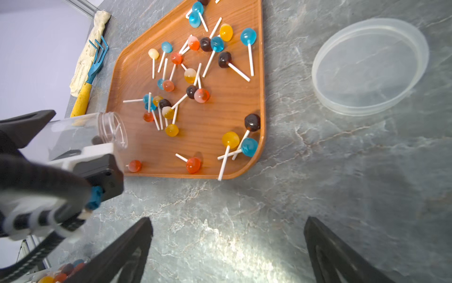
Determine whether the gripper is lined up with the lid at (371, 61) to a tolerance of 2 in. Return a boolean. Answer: false
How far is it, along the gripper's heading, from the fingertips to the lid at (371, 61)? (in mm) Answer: 52 mm from the fingertips.
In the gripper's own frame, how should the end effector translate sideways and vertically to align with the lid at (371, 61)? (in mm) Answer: To line the gripper up with the lid at (371, 61) in its own frame, it should move 93 mm to the right and 83 mm up.
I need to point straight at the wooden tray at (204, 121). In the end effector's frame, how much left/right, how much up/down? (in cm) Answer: Shift 2.5 cm to the left and 2.7 cm up.
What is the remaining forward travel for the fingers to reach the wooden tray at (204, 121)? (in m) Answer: Estimated 0.097 m.
